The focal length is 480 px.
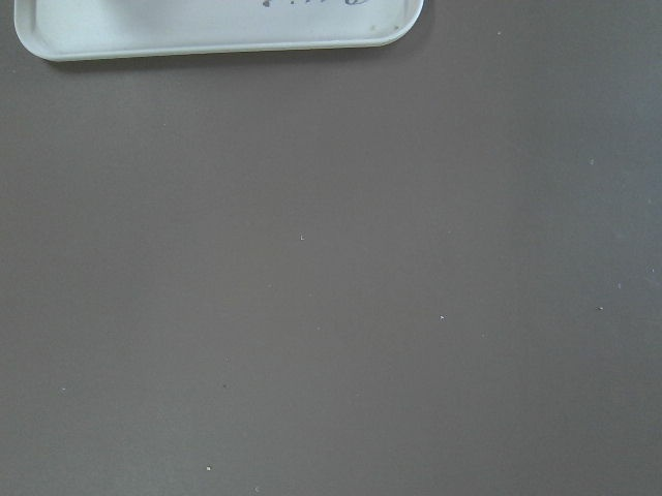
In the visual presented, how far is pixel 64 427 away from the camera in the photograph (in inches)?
14.15

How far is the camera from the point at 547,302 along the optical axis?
1.093 feet

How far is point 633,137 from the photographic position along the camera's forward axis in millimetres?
332

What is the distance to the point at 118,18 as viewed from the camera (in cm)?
36.1

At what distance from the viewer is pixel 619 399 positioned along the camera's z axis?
32.7cm

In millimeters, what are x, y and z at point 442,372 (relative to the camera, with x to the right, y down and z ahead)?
(78, 85, 338)

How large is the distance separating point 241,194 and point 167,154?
6.5 cm

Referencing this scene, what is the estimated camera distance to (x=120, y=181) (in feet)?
1.188

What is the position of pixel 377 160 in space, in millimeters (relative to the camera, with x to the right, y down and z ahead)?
(33, -65, 346)

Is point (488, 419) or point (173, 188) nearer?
point (488, 419)

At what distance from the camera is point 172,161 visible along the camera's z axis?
359mm

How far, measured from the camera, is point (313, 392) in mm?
345

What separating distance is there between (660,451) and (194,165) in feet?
1.254

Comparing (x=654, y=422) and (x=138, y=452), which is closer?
(x=654, y=422)

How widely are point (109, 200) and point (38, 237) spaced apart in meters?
0.062

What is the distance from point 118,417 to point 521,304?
304 millimetres

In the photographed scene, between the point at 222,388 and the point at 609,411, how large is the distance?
27.0 centimetres

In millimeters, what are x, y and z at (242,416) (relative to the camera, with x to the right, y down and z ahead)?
(-64, 120, 348)

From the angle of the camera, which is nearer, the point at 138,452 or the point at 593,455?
the point at 593,455

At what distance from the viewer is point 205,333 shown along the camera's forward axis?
1.158ft

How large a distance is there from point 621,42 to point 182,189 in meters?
0.330
